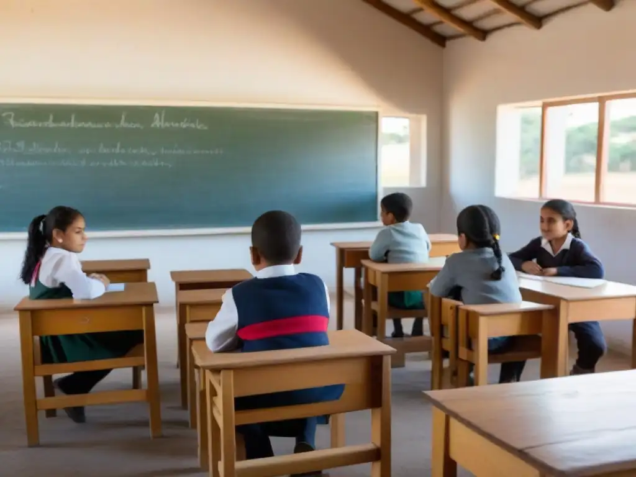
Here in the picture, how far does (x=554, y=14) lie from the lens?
5.11 m

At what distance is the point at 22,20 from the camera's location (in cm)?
552

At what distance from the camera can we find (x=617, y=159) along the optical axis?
15.7 ft

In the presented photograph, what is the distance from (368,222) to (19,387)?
382 centimetres

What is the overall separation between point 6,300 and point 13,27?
2.39 meters

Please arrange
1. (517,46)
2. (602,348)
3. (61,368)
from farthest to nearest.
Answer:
(517,46) > (602,348) > (61,368)

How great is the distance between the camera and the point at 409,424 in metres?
3.16

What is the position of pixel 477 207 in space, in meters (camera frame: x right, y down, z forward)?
(0.77, -0.15, 3.11)

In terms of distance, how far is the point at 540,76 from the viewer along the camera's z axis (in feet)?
17.5

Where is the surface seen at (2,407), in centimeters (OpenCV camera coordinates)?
(-170, 91, 345)

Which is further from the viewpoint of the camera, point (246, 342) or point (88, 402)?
point (88, 402)

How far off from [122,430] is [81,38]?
387cm

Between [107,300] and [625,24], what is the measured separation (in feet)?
12.6

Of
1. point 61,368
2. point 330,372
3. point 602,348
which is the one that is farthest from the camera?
point 602,348

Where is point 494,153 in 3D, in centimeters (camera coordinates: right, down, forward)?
(167, -80, 605)

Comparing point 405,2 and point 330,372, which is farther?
point 405,2

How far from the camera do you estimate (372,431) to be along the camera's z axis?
88.0 inches

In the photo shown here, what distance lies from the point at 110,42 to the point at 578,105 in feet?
13.3

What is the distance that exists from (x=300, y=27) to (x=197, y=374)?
4384mm

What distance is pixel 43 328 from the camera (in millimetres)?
2840

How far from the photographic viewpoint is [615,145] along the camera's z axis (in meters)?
4.80

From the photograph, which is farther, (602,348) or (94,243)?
(94,243)

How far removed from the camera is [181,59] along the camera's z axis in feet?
19.4
